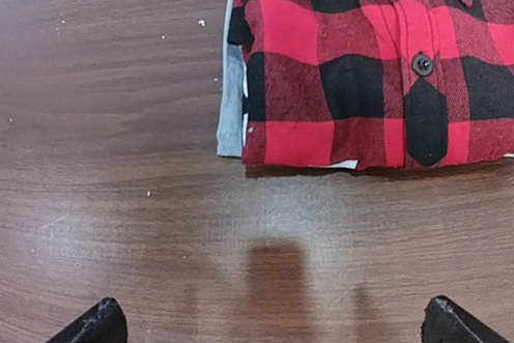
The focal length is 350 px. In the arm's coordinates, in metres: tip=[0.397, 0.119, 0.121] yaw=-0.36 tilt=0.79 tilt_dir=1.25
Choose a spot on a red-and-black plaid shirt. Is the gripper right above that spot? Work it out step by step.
Red-and-black plaid shirt: pixel (400, 28)
Where the gripper would land: (282, 298)
Offset right in the picture ≈ 0.070 m
Offset up in the picture ≈ 0.141 m
Picture right, in the arm's axes = (cos(yaw), sin(yaw)) = (cos(-0.36), sin(-0.36)) = (0.936, -0.352)
Picture up, in the arm's axes = (-sin(yaw), cos(yaw)) = (0.352, 0.936)
Move = offset right · picture right + offset up · picture up = 0.070 · (0.936, -0.352) + 0.141 · (0.352, 0.936) = (0.115, 0.107) m
New position = tip + move = (0.397, 0.119) + (0.115, 0.107) = (0.512, 0.226) m
Length of the move = √(0.115² + 0.107²) = 0.157 m
Lined up (within 0.02 m)? 0.157 ≥ 0.02, so no
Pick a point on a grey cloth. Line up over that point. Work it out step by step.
Grey cloth: pixel (231, 121)
Where the gripper would land: (282, 298)
Offset right in the picture ≈ -0.029 m
Offset up in the picture ≈ 0.106 m
Picture right, in the arm's axes = (cos(yaw), sin(yaw)) = (cos(-0.36), sin(-0.36)) = (0.936, -0.352)
Picture up, in the arm's axes = (-sin(yaw), cos(yaw)) = (0.352, 0.936)
Move = offset right · picture right + offset up · picture up = -0.029 · (0.936, -0.352) + 0.106 · (0.352, 0.936) = (0.010, 0.109) m
New position = tip + move = (0.397, 0.119) + (0.010, 0.109) = (0.407, 0.228) m
Length of the move = √(0.010² + 0.109²) = 0.109 m
Lined up before the move (within 0.02 m)? 0.109 ≥ 0.02, so no
